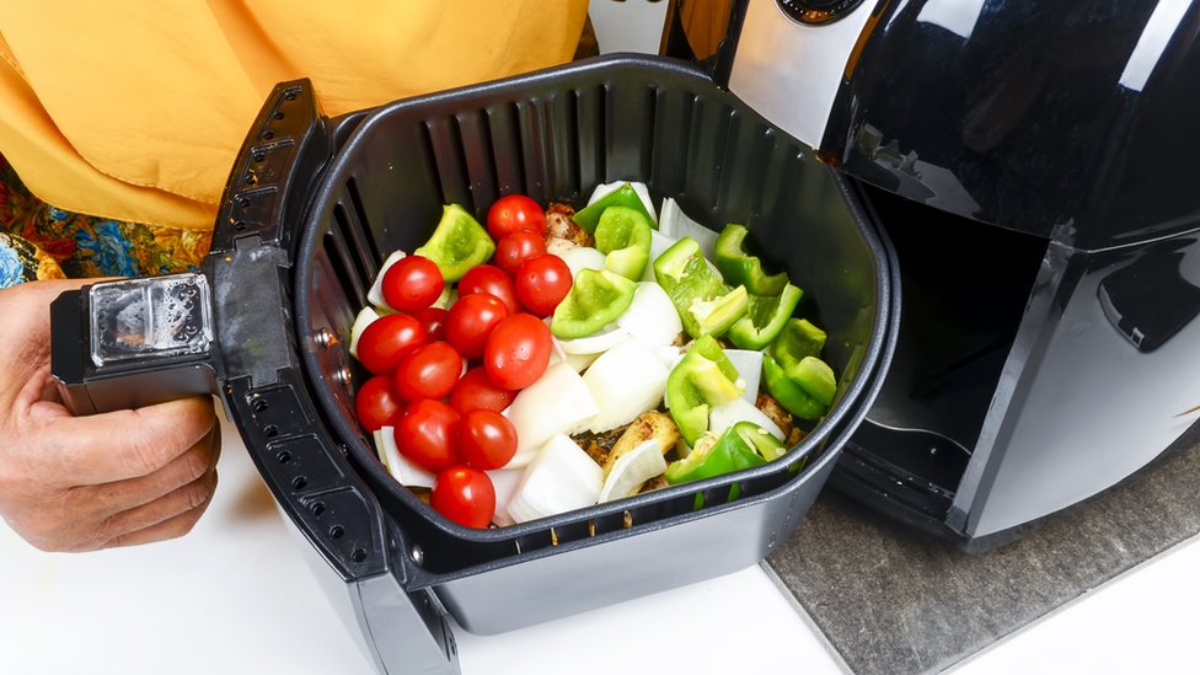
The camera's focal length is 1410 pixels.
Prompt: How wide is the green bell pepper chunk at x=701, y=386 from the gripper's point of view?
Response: 1.1 inches.

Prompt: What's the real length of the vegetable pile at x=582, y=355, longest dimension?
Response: 7.3 inches.

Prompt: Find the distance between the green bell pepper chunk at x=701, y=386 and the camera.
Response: 22.1 inches.

